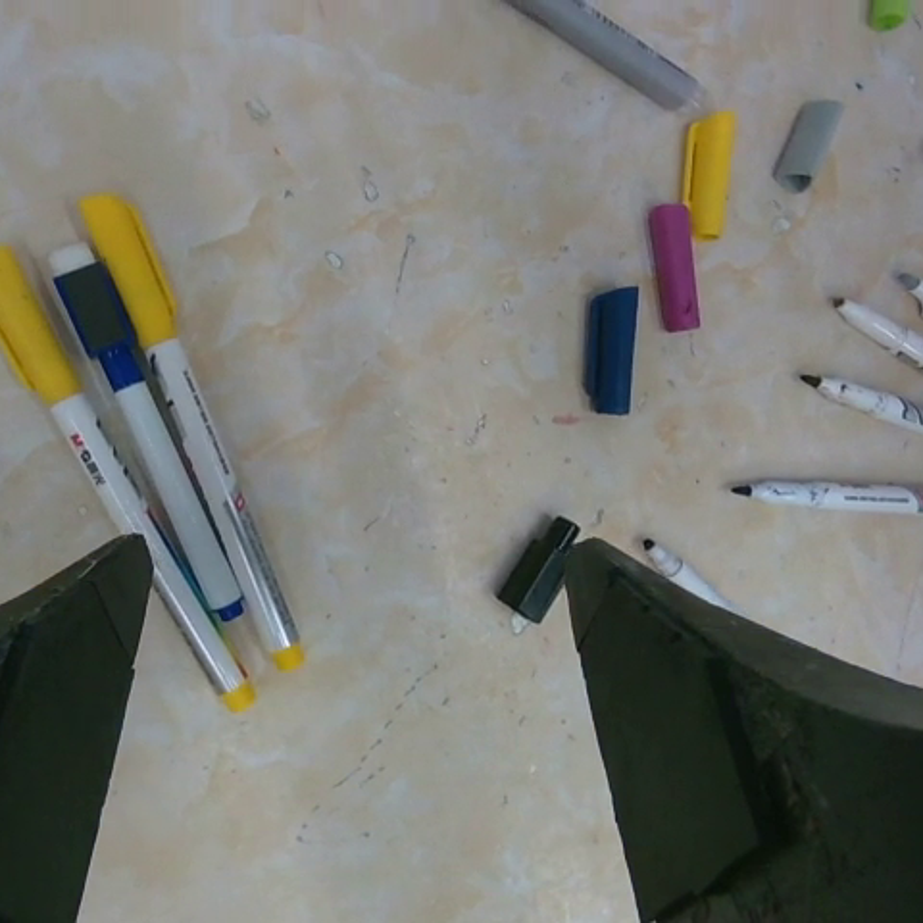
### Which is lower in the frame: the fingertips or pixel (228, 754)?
Pixel (228, 754).

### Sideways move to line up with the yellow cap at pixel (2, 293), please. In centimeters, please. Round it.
9 left

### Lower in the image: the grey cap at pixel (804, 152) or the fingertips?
The fingertips.

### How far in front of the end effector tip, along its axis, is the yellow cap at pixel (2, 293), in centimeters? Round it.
7

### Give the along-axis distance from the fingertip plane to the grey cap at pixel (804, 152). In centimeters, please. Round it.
17

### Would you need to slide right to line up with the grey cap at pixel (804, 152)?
Yep.

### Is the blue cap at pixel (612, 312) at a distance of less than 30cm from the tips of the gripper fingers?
Yep.

